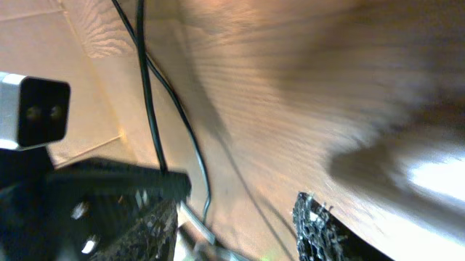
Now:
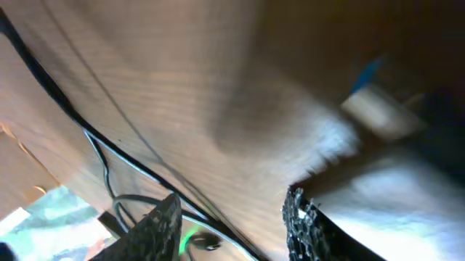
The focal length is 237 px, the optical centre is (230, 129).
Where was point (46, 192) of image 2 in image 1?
hidden
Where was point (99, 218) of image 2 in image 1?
[177, 226]
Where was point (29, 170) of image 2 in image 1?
hidden
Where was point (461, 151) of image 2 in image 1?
out of view
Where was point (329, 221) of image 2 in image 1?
on the gripper
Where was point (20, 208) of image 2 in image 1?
hidden
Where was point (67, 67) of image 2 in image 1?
[200, 131]
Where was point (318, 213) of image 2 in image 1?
on the gripper
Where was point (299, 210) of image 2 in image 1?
on the gripper
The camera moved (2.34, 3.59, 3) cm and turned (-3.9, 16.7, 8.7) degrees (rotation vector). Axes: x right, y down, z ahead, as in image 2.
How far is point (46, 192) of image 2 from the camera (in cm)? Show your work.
Same point in image 1: hidden, so can't triangulate
Depth by eye ≈ 73.6 cm
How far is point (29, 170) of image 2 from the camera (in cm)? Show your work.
Same point in image 1: hidden, so can't triangulate
Depth by eye ≈ 69.8 cm
